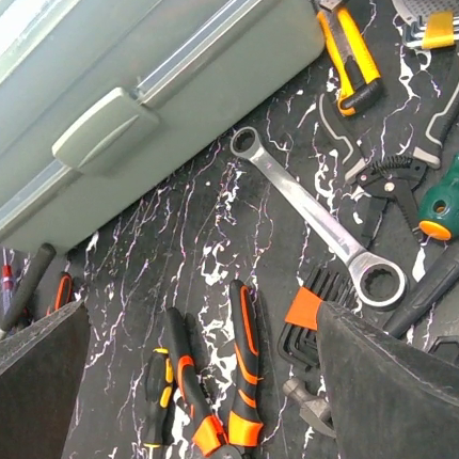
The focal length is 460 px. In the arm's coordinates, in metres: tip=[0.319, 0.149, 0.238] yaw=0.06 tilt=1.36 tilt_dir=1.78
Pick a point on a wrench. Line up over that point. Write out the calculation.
Wrench: pixel (367, 265)
Going straight down, the gripper lands at: (393, 390)
Offset right in the picture ≈ 0.000 m
Offset up in the picture ≈ 0.088 m
Picture right, in the arm's axes = (cos(yaw), sin(yaw)) = (cos(0.06), sin(0.06)) = (0.998, 0.060)
Picture up, in the arm's axes = (-sin(yaw), cos(yaw)) = (-0.060, 0.998)
Move = offset right * picture right + offset up * picture up = 0.000 * (0.998, 0.060) + 0.088 * (-0.060, 0.998) = (-0.005, 0.088) m
Target = tip + move = (0.319, 0.149) + (-0.005, 0.088) = (0.314, 0.237) m
Distance to move = sqrt((-0.005)^2 + 0.088^2) = 0.088 m
Lined up before moving (within 0.02 m)? 0.088 >= 0.02, so no
